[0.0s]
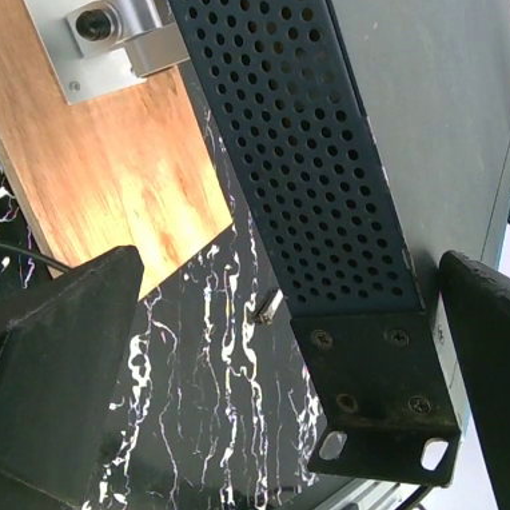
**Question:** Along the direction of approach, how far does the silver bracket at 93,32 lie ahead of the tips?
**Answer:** 278 mm

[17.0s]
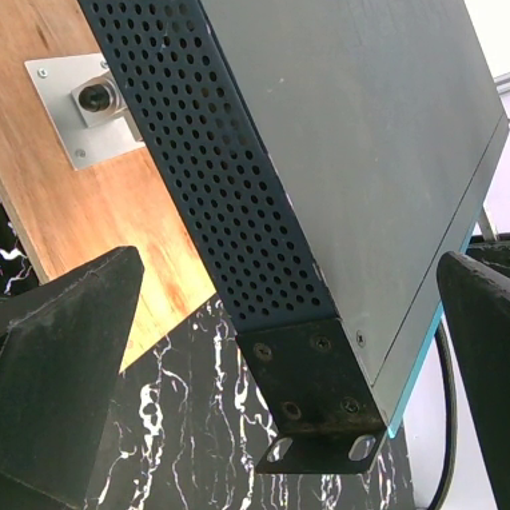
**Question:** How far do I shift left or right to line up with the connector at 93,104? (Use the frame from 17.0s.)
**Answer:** Left: 170 mm

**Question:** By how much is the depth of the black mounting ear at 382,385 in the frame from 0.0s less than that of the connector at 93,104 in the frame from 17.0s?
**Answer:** 287 mm

